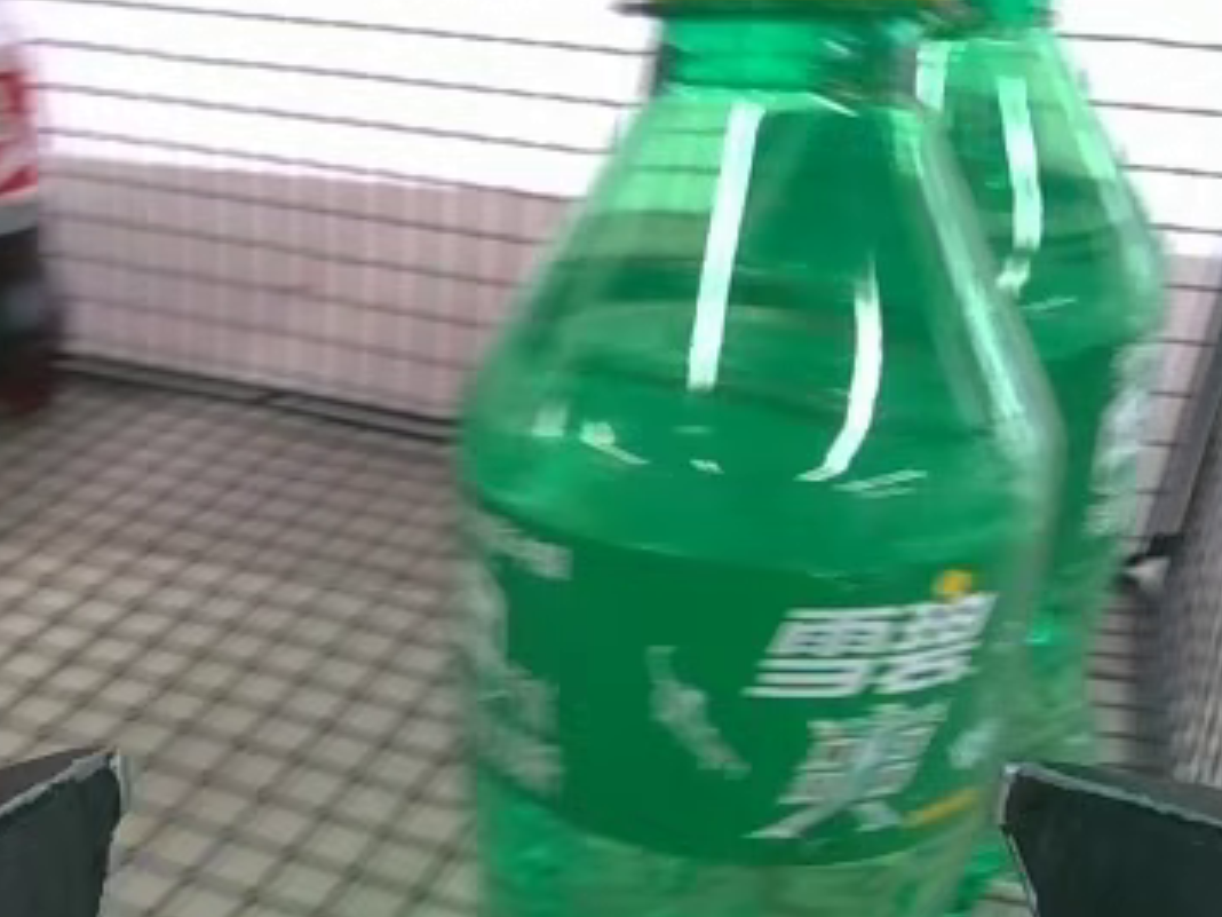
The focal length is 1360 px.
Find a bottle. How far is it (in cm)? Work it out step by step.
Location: (756, 613)
Edge pixels: (464, 562), (1047, 566)
Span in pixels = √((1047 - 464)² + (566 - 562)²) = 583 px
Physical span ≈ 5.7 cm
Depth = focal length × physical span / span in pixels = 1360 × 5.7 / 583 = 13.3 cm
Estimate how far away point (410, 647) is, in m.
0.311
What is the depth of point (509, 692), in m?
0.141
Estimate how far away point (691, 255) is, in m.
0.122
